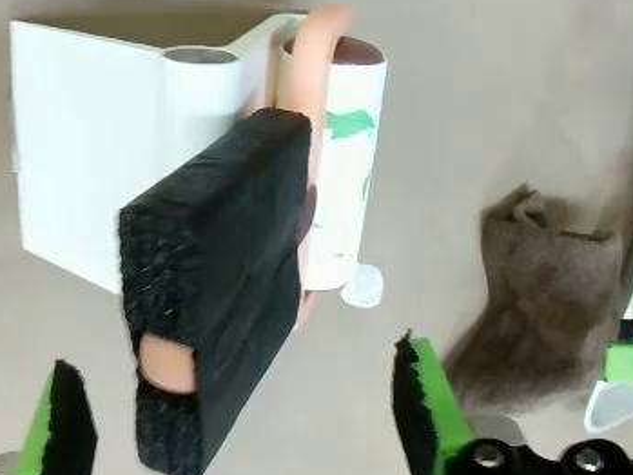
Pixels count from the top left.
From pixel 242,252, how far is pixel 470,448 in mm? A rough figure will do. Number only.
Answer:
75
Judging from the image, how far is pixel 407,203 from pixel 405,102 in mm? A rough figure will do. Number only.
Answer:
60
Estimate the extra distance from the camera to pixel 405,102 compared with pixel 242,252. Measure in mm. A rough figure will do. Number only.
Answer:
174
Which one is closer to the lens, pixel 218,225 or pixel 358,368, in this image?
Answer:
pixel 218,225
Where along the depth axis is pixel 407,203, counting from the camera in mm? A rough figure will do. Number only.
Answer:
364
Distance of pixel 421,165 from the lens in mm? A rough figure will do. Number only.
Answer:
356
